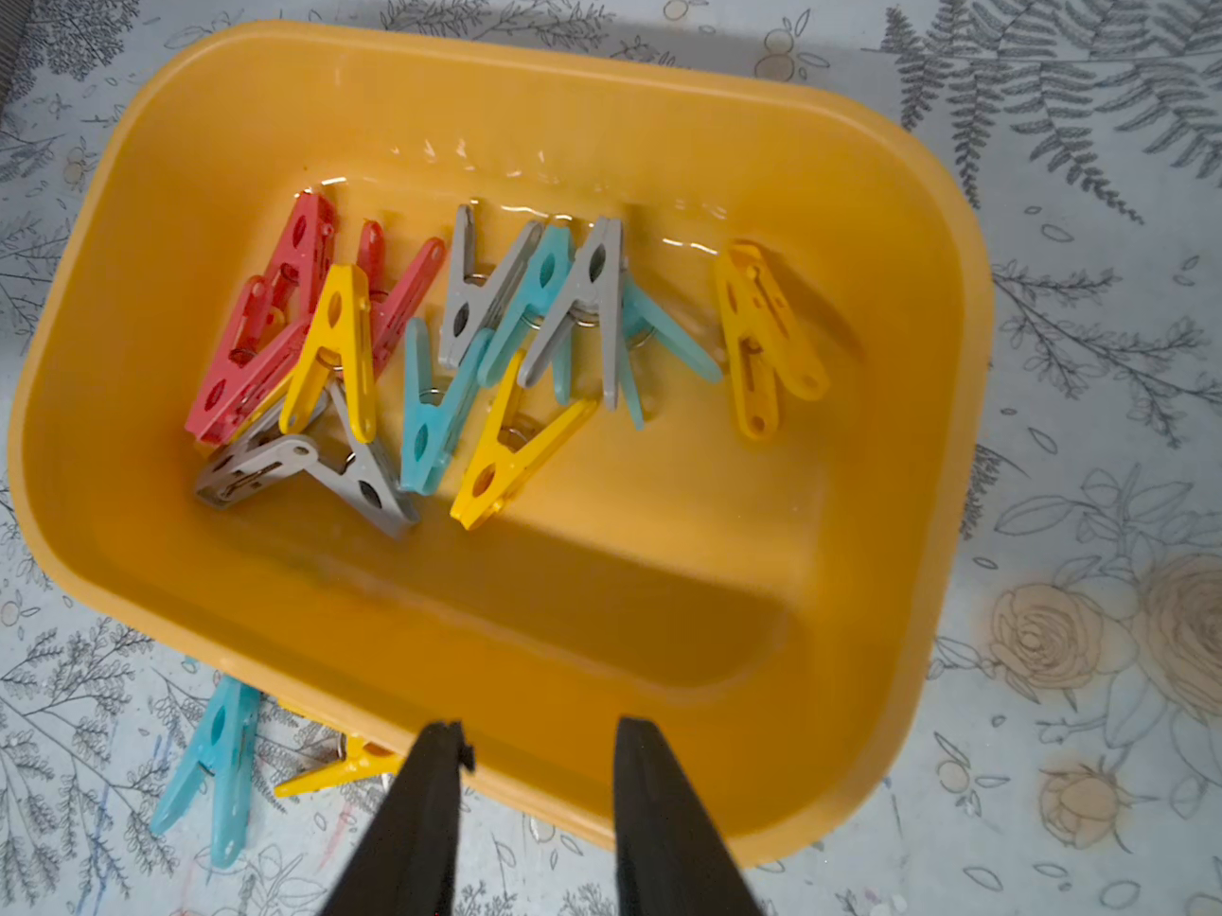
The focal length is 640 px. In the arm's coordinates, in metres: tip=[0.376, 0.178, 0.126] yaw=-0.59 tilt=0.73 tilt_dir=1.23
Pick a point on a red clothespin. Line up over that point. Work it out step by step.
Red clothespin: at (257, 356)
Spot straight below the gripper: (614, 658)
Gap right in the picture ~ -0.121 m
Gap up in the picture ~ 0.092 m
Picture right, in the arm's axes = (cos(yaw), sin(yaw)) = (cos(-0.59), sin(-0.59)) = (0.831, -0.556)
Picture up, in the arm's axes = (-sin(yaw), cos(yaw)) = (0.556, 0.831)
Move = gap right * picture right + gap up * picture up = -0.121 * (0.831, -0.556) + 0.092 * (0.556, 0.831) = (-0.049, 0.144) m
Goal = tip + move = (0.376, 0.178) + (-0.049, 0.144) = (0.327, 0.322) m
Distance to move = sqrt((-0.049)**2 + 0.144**2) = 0.152 m
Lined up before the move (within 0.02 m)? 0.152 >= 0.02, so no
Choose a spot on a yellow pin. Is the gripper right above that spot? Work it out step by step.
Yellow pin: at (340, 340)
Spot straight below the gripper: (614, 658)
Gap right in the picture ~ -0.085 m
Gap up in the picture ~ 0.093 m
Picture right, in the arm's axes = (cos(yaw), sin(yaw)) = (cos(-0.59), sin(-0.59)) = (0.831, -0.556)
Picture up, in the arm's axes = (-sin(yaw), cos(yaw)) = (0.556, 0.831)
Move = gap right * picture right + gap up * picture up = -0.085 * (0.831, -0.556) + 0.093 * (0.556, 0.831) = (-0.019, 0.125) m
Goal = tip + move = (0.376, 0.178) + (-0.019, 0.125) = (0.357, 0.303) m
Distance to move = sqrt((-0.019)**2 + 0.125**2) = 0.126 m
Lined up (within 0.02 m)? 0.126 >= 0.02, so no
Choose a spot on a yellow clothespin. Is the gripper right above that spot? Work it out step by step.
Yellow clothespin: at (763, 336)
Spot straight below the gripper: (614, 658)
Gap right in the picture ~ 0.049 m
Gap up in the picture ~ 0.087 m
Picture right, in the arm's axes = (cos(yaw), sin(yaw)) = (cos(-0.59), sin(-0.59)) = (0.831, -0.556)
Picture up, in the arm's axes = (-sin(yaw), cos(yaw)) = (0.556, 0.831)
Move = gap right * picture right + gap up * picture up = 0.049 * (0.831, -0.556) + 0.087 * (0.556, 0.831) = (0.089, 0.045) m
Goal = tip + move = (0.376, 0.178) + (0.089, 0.045) = (0.465, 0.223) m
Distance to move = sqrt(0.089**2 + 0.045**2) = 0.100 m
Lined up (within 0.02 m)? 0.100 >= 0.02, so no
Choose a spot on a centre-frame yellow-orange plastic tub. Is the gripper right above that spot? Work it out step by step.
Centre-frame yellow-orange plastic tub: at (706, 580)
Spot straight below the gripper: (614, 658)
Gap right in the picture ~ 0.030 m
Gap up in the picture ~ 0.022 m
Picture right, in the arm's axes = (cos(yaw), sin(yaw)) = (cos(-0.59), sin(-0.59)) = (0.831, -0.556)
Picture up, in the arm's axes = (-sin(yaw), cos(yaw)) = (0.556, 0.831)
Move = gap right * picture right + gap up * picture up = 0.030 * (0.831, -0.556) + 0.022 * (0.556, 0.831) = (0.037, 0.002) m
Goal = tip + move = (0.376, 0.178) + (0.037, 0.002) = (0.413, 0.180) m
Distance to move = sqrt(0.037**2 + 0.002**2) = 0.037 m
Lined up (within 0.02 m)? 0.037 >= 0.02, so no
